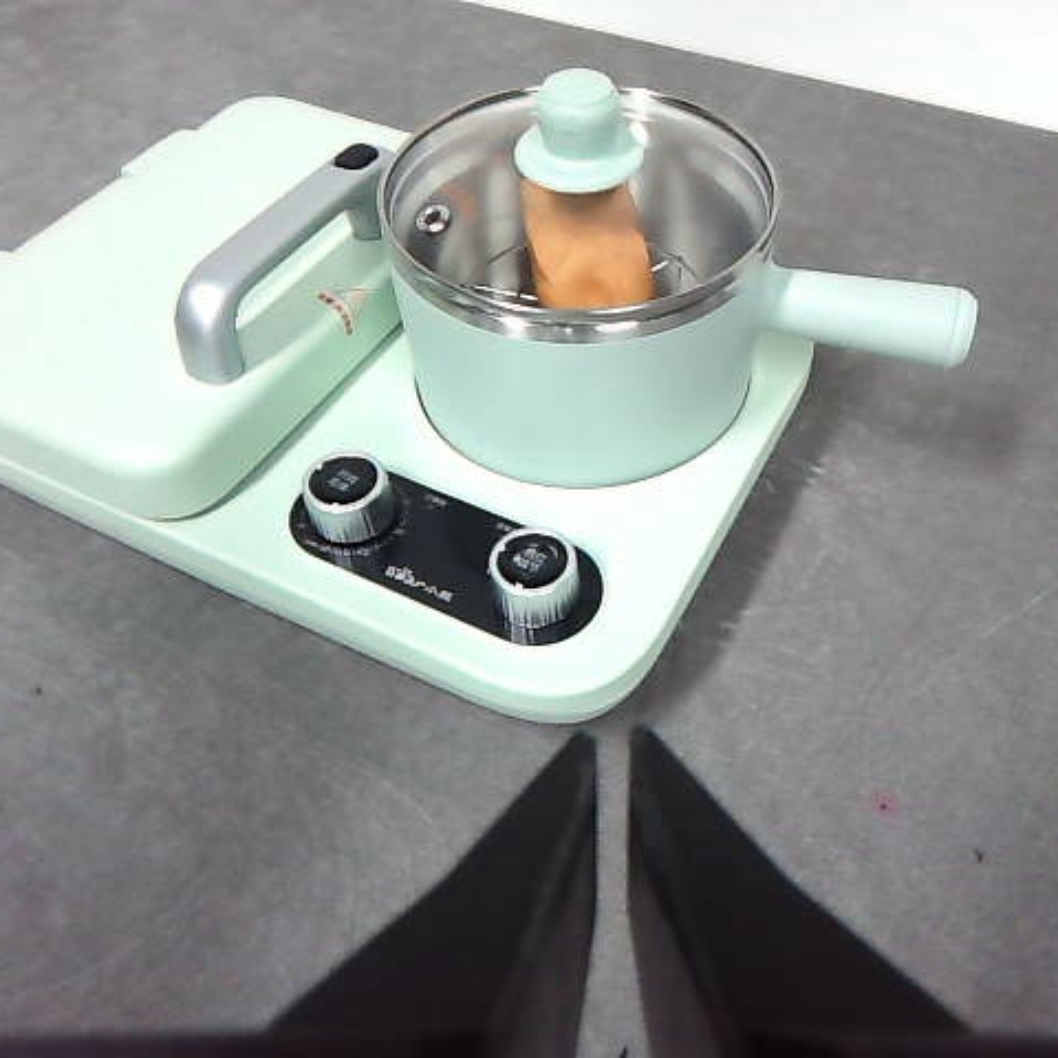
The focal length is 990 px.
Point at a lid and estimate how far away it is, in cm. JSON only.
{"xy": [574, 133], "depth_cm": 36.0}
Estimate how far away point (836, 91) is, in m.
0.732
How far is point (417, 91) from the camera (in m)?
0.735
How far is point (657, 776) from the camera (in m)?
0.107
